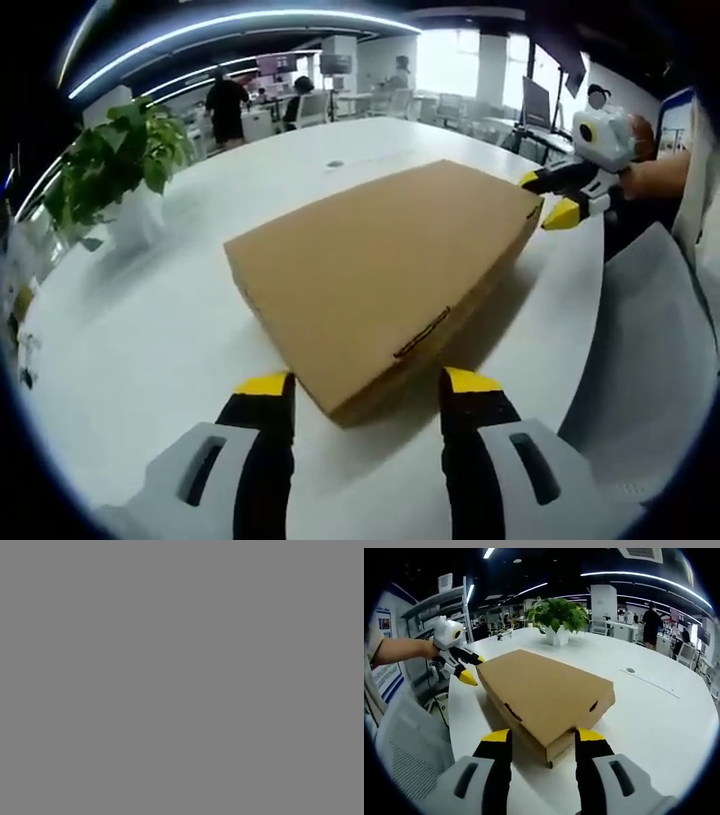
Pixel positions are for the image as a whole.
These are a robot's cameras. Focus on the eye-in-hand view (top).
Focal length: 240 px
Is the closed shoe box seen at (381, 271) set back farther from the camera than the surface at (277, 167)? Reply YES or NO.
NO

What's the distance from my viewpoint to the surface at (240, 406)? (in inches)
2.4

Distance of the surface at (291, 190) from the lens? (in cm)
43.5

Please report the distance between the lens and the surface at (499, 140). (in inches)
75.4

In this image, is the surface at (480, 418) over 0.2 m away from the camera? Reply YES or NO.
NO

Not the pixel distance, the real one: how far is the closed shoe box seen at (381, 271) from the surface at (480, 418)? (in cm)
9.6

